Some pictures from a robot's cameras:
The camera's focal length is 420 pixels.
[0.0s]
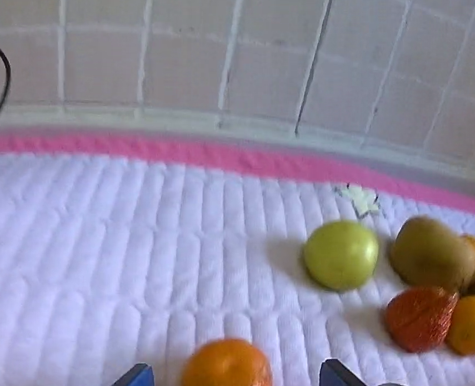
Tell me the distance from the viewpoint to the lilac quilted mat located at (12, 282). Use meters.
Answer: 0.197
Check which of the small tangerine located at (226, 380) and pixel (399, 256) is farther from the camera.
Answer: pixel (399, 256)
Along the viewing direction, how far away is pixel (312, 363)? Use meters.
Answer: 0.206
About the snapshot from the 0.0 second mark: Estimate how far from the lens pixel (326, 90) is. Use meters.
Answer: 0.383
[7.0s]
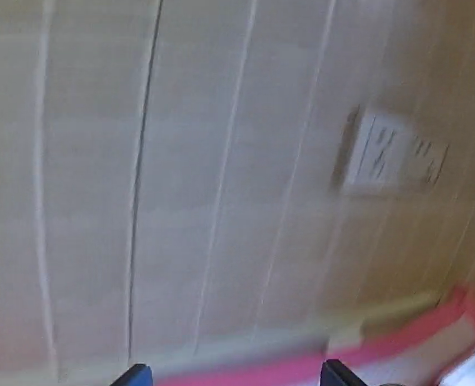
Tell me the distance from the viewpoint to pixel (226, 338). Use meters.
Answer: 0.430
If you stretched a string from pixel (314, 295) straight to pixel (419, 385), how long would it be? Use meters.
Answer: 0.180
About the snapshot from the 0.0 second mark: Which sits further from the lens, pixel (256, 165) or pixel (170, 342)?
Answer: pixel (256, 165)
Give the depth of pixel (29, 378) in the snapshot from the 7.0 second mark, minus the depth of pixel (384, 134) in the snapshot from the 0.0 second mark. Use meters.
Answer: -0.092
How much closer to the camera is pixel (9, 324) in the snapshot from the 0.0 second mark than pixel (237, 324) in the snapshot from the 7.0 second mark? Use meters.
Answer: 0.254
